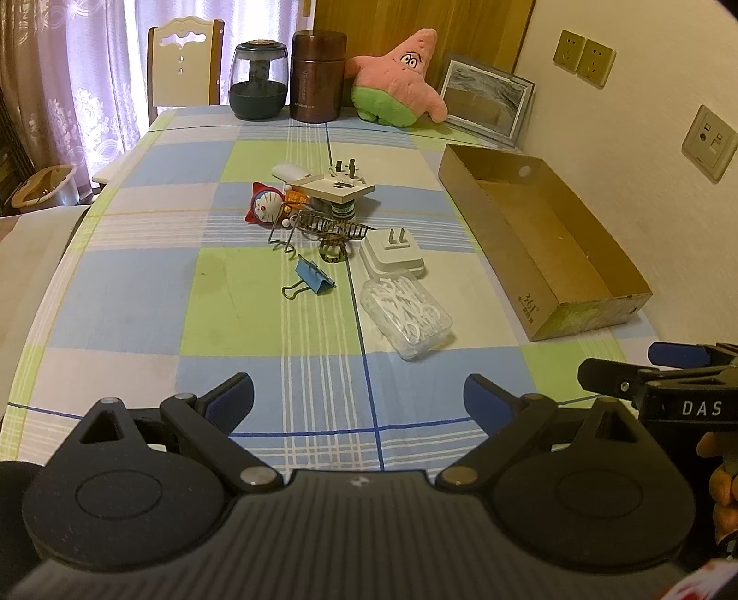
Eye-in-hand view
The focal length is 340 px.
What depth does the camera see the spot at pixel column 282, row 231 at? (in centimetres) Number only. 42.3
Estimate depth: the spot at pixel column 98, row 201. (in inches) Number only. 16.3
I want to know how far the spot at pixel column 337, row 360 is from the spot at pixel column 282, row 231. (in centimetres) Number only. 19.1
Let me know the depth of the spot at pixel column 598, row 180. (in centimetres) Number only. 50.6
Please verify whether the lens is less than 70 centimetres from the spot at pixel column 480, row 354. Yes
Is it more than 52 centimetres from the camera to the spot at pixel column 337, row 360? No
